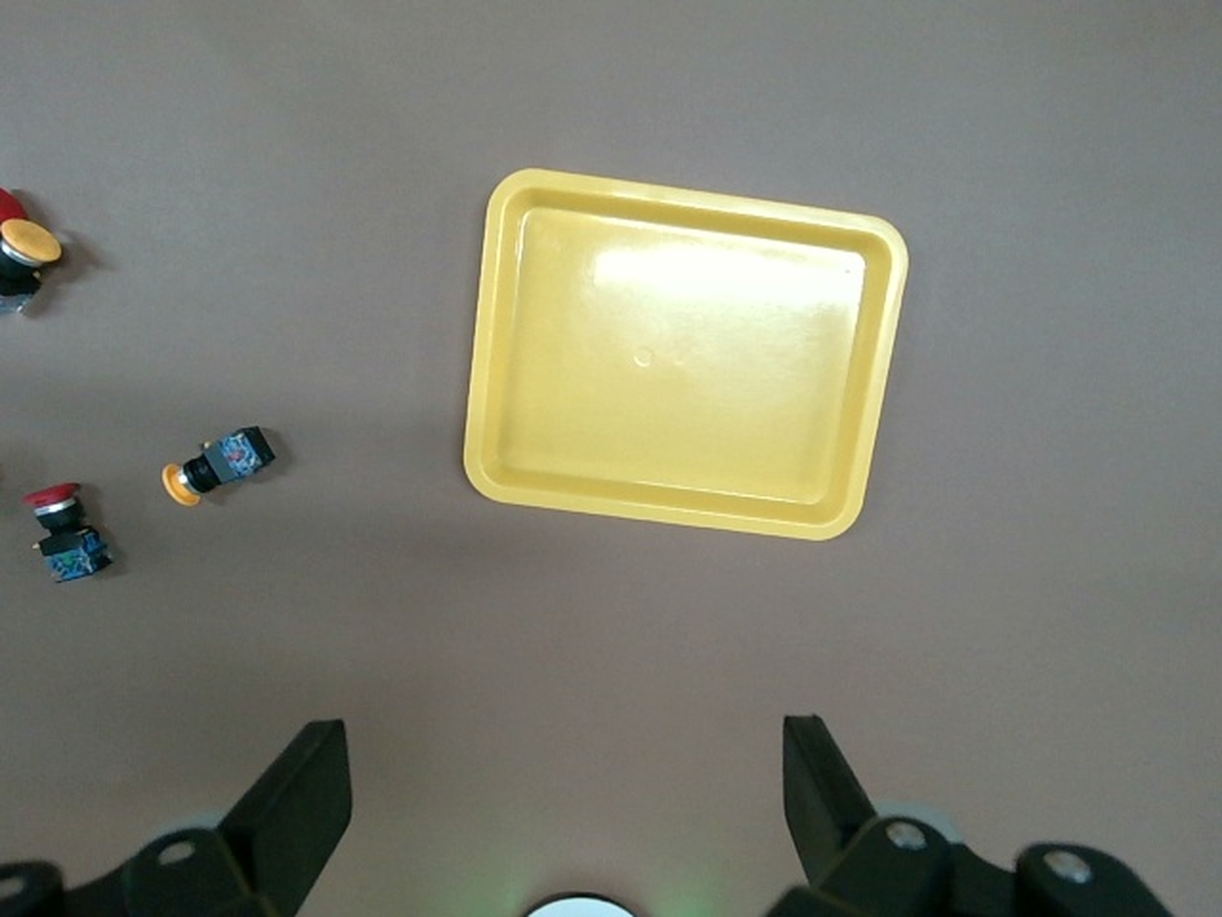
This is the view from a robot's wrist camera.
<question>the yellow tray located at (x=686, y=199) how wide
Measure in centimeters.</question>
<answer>33.3 cm</answer>
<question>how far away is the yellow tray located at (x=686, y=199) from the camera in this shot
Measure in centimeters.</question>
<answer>57.6 cm</answer>
